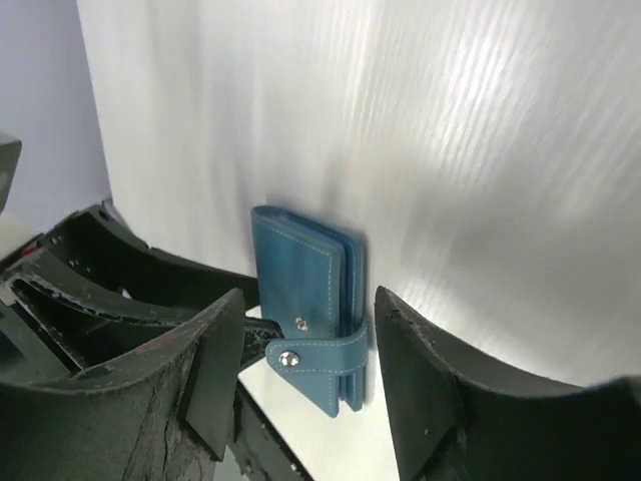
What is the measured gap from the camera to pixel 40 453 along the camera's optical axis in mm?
43

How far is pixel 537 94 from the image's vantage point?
0.349 ft

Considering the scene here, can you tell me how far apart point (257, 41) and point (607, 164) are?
0.163m

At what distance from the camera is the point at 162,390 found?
0.223 ft

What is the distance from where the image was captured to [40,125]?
1.621ft

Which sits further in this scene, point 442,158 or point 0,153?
point 0,153

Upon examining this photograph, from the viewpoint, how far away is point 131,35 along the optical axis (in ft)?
1.053

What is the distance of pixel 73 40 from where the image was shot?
467 mm

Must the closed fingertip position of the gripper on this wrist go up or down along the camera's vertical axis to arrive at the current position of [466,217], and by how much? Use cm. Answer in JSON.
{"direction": "up", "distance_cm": 2.9}

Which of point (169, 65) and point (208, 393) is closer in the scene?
point (208, 393)

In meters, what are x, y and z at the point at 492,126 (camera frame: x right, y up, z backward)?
(0.052, 0.036, -0.119)

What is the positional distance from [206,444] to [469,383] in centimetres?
6.7

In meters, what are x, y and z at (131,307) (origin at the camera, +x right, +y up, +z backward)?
(-0.087, -0.029, -0.179)

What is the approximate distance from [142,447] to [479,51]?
0.128 meters

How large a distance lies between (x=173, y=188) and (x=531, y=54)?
31.0cm

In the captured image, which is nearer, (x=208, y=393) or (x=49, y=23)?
(x=208, y=393)

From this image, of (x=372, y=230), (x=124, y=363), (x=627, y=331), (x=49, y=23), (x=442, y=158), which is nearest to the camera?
(x=124, y=363)

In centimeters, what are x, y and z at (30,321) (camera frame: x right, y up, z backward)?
(-12.3, -3.3, -16.5)

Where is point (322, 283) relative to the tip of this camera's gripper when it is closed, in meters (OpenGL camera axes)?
(0.004, 0.002, -0.035)

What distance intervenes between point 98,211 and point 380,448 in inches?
8.34

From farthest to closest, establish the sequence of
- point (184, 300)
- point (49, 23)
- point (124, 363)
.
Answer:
point (49, 23) → point (184, 300) → point (124, 363)

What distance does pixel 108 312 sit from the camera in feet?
0.547

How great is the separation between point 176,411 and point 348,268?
0.370 feet

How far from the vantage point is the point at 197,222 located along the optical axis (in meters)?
0.327

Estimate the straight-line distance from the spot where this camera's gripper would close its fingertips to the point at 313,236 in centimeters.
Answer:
4.2

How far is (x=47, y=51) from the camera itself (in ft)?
1.508

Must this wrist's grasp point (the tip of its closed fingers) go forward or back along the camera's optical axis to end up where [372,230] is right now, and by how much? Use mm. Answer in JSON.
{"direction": "forward", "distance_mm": 23}
